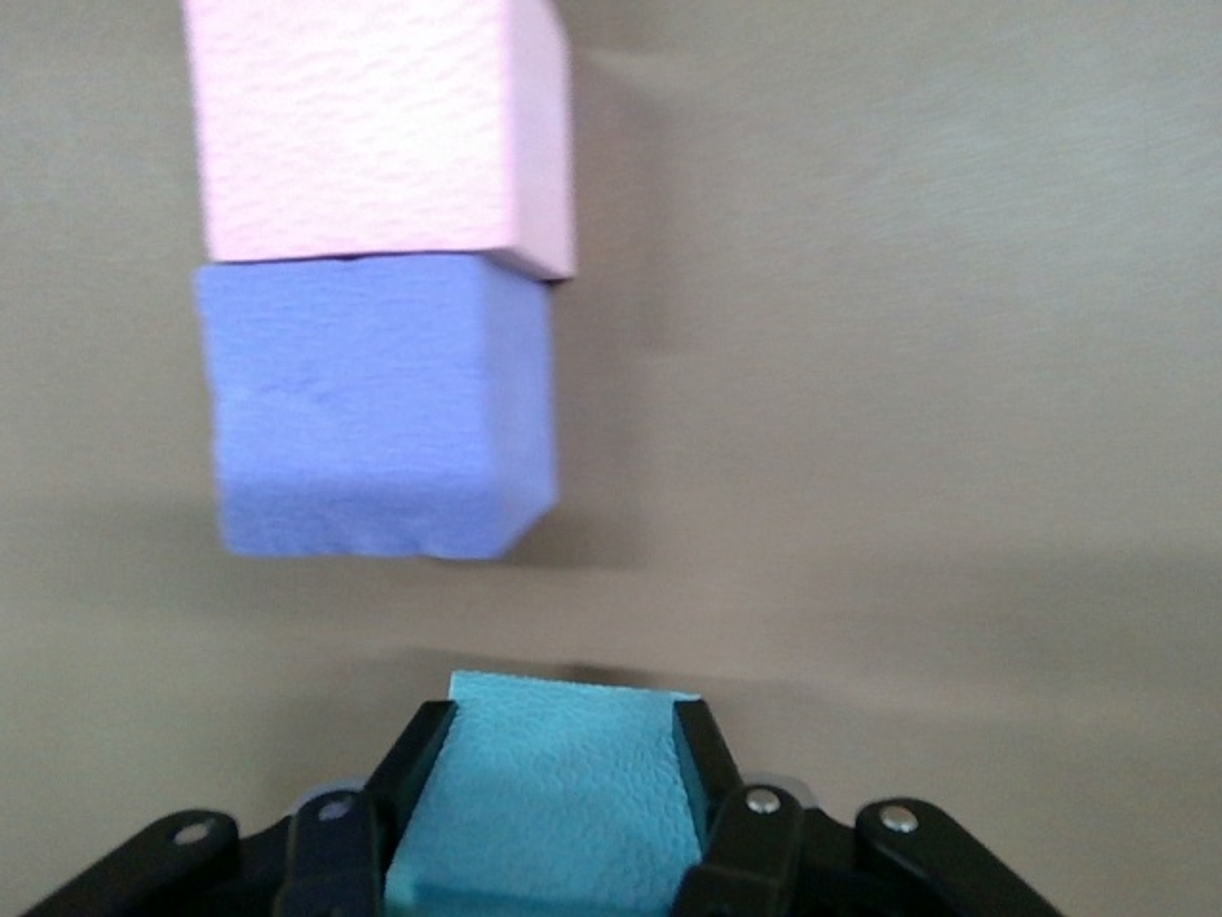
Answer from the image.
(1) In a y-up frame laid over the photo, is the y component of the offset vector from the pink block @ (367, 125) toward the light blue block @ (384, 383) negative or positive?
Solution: negative
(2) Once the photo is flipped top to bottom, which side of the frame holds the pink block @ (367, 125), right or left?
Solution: left
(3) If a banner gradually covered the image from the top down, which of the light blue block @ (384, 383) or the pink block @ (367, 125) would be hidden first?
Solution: the pink block
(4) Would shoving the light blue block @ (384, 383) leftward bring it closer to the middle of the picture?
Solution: no
